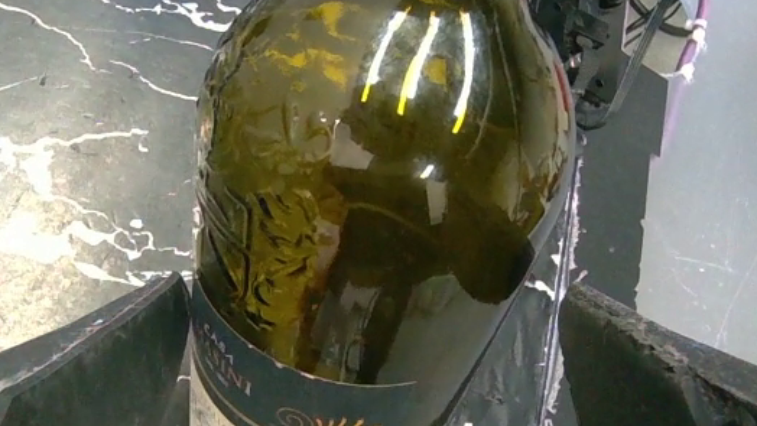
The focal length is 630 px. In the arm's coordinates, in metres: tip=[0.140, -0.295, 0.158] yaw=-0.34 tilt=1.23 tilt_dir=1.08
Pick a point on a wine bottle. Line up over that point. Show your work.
Wine bottle: pixel (387, 107)
Spot straight below the gripper: (368, 295)
Gap right in the image ≈ -0.026 m, ignoring height (the point only appears right of the landing spot because of the viewpoint)
Gap up in the image ≈ 0.012 m
Image right, in the arm's axes = (cos(yaw), sin(yaw)) = (cos(-0.34), sin(-0.34)) = (0.943, -0.333)
Image up, in the arm's axes = (-sin(yaw), cos(yaw)) = (0.333, 0.943)
Move = gap right × image right + gap up × image up = -0.026 × (0.943, -0.333) + 0.012 × (0.333, 0.943) = (-0.021, 0.020) m
New position = tip + move = (0.140, -0.295) + (-0.021, 0.020) = (0.119, -0.275) m
Length of the move = √((-0.021)² + 0.020²) = 0.029 m
Already lined up (within 0.02 m)? 0.029 ≥ 0.02, so no
